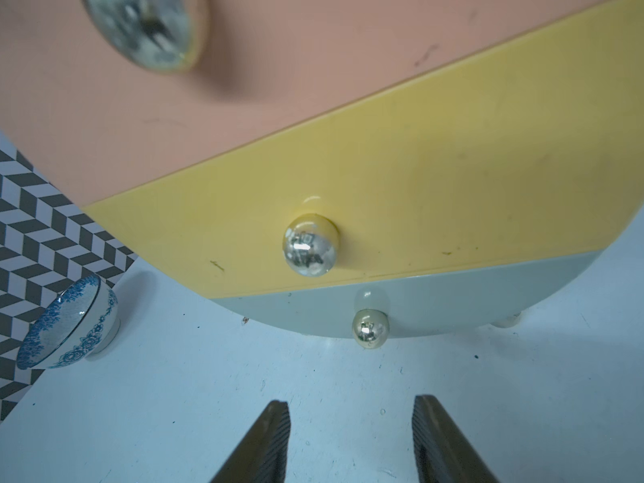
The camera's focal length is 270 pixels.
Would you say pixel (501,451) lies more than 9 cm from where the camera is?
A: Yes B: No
A
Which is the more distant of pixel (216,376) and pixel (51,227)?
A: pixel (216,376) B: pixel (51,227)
B
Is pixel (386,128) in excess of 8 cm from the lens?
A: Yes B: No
B
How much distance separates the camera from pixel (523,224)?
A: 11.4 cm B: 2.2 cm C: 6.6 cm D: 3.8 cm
C
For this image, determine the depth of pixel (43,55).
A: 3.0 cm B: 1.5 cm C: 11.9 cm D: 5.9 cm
D
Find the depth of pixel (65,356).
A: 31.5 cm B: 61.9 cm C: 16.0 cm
A
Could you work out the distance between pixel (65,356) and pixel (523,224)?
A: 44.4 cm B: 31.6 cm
A
